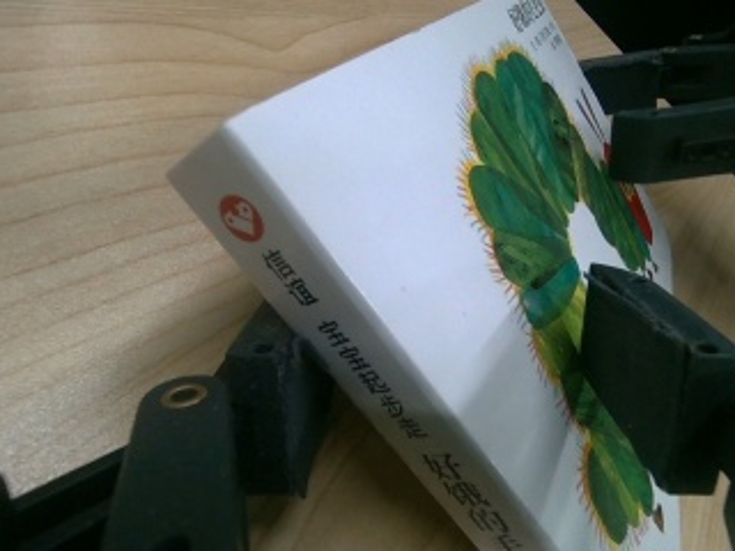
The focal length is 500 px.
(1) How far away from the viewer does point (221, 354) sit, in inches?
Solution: About 4.0 in from the camera.
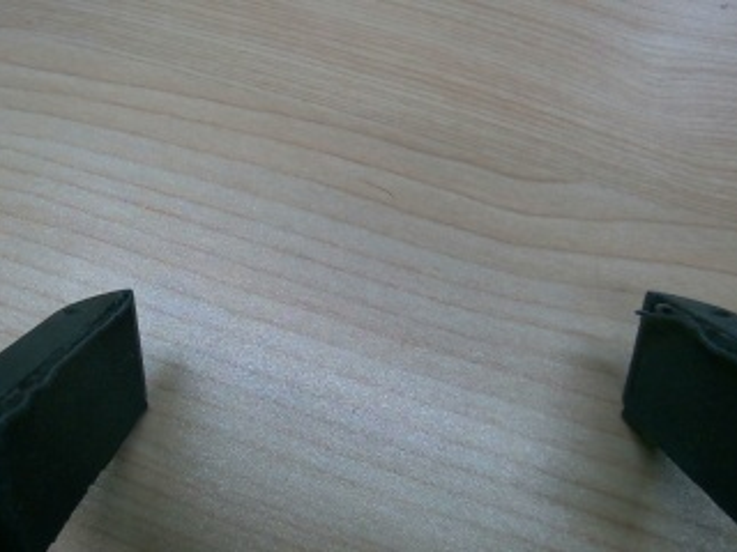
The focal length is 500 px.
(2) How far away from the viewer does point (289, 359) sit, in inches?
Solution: About 3.9 in from the camera.
